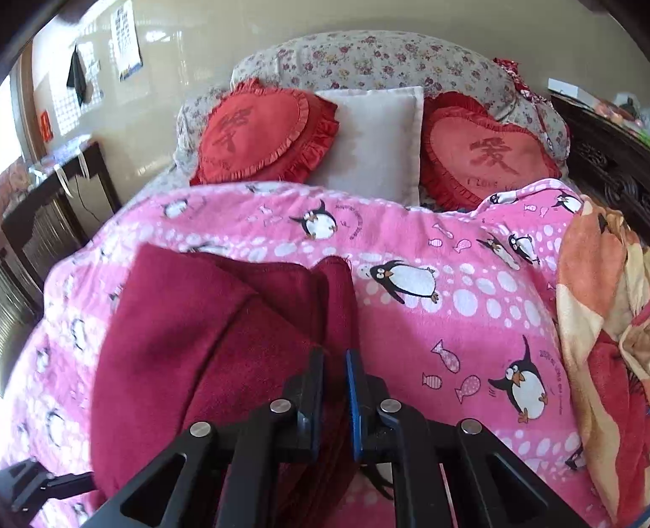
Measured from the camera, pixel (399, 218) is 255 millimeters away.
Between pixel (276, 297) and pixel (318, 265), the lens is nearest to pixel (276, 297).
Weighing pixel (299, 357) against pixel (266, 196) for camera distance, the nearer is pixel (299, 357).
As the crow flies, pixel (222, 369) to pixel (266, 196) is 238 millimeters.
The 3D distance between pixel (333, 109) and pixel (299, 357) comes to 571 millimeters.
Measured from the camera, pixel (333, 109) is 525 millimeters away.
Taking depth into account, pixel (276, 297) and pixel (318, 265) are 37 millimeters apart.
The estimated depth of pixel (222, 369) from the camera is 113 millimeters.
